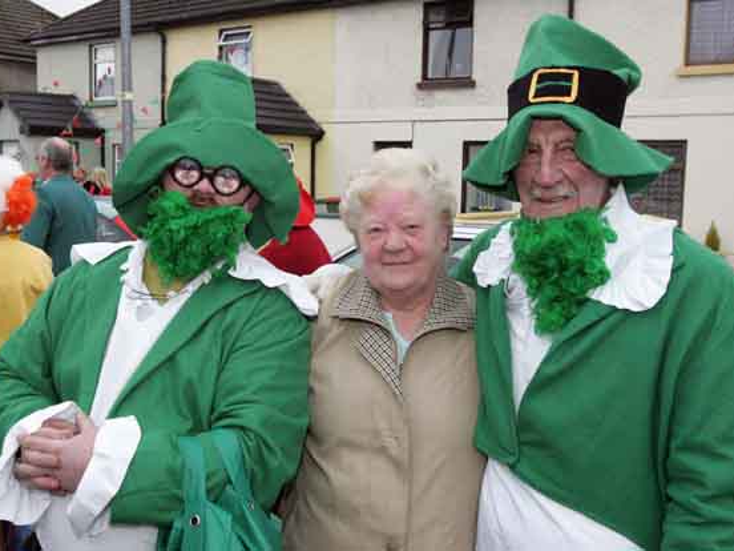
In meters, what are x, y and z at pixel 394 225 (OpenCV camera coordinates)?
(0.08, -0.14, 2.22)

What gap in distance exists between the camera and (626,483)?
1.90m

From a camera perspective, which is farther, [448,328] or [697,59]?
[697,59]

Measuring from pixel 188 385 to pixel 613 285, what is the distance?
110 cm

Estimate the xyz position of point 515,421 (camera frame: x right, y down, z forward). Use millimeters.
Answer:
(384, 377, 2022)

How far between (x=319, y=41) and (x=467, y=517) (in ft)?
49.7

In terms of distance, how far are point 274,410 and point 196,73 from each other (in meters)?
0.96

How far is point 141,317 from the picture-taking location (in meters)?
2.16

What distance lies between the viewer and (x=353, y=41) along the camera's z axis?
621 inches

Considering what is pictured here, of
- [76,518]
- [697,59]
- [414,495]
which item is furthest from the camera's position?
[697,59]

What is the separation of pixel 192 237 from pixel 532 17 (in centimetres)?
1293

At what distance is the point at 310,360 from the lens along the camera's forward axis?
224 cm

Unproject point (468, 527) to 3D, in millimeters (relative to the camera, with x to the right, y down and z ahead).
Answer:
(283, 702, 2176)

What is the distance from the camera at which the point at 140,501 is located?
1832mm

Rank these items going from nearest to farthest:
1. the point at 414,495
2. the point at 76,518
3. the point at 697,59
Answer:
the point at 76,518 < the point at 414,495 < the point at 697,59

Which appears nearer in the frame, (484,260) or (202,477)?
(202,477)

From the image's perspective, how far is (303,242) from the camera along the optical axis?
13.0ft

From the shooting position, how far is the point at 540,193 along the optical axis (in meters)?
2.08

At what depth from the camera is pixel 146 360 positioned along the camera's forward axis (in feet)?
6.73

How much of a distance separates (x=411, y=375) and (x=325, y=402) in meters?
0.26

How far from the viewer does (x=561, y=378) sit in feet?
6.37

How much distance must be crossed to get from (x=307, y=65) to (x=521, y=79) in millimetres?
15039

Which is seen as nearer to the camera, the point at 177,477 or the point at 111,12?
the point at 177,477
